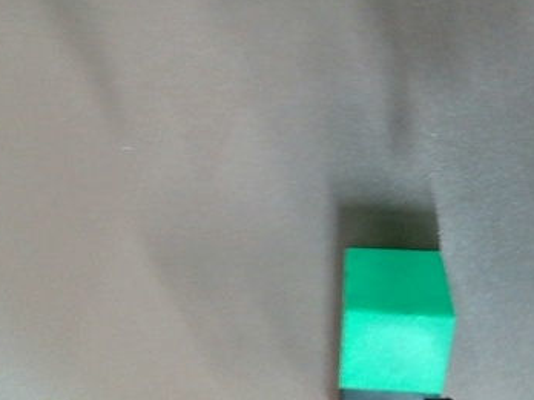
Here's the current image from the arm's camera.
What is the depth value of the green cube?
Around 0.183 meters.
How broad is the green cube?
About 0.034 meters across.
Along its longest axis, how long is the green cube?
Roughly 0.047 meters.
